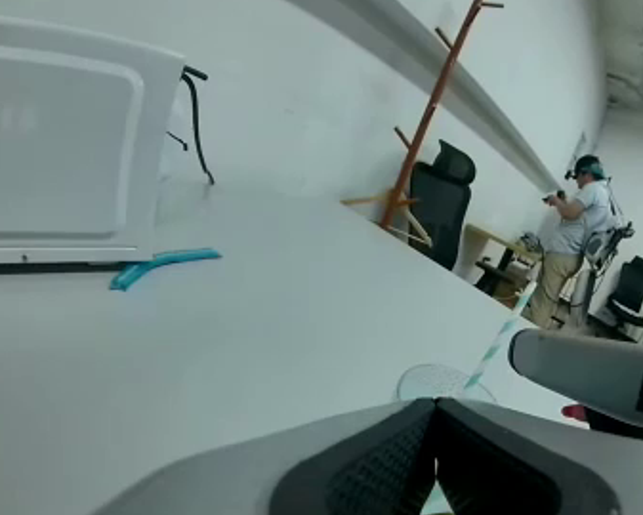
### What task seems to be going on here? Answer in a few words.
Possibly handling a drink cup

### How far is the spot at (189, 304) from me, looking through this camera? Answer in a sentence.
In this image, the depth of the spot at (189, 304) is roughly 0.360 m.

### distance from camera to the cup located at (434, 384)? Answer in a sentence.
In this image, the depth of the cup located at (434, 384) is roughly 0.184 m.

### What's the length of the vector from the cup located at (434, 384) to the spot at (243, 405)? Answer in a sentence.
A straight line from the cup located at (434, 384) to the spot at (243, 405) would be 0.168 m long.

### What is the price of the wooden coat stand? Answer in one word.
Unknown

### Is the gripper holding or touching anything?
Its closed jaws are right in front of a clear cup-like item, but it isn't clear whether they are touching it.

